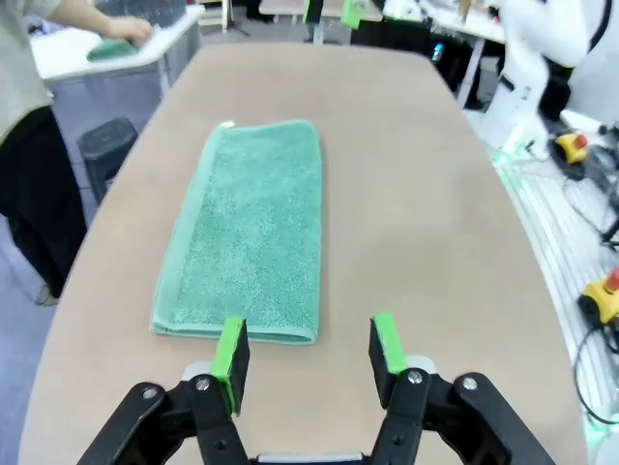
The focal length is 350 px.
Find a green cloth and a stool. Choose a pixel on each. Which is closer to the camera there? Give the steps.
Green cloth: pixel (242, 259), depth ≈ 38.3 cm
Stool: pixel (103, 145), depth ≈ 126.8 cm
Compare the depths: 38.3 < 126.8
Answer: green cloth
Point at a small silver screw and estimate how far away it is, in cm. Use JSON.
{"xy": [469, 383], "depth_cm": 9.8}
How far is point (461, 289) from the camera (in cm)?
37.5
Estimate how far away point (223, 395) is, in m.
0.100
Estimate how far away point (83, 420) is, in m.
0.256
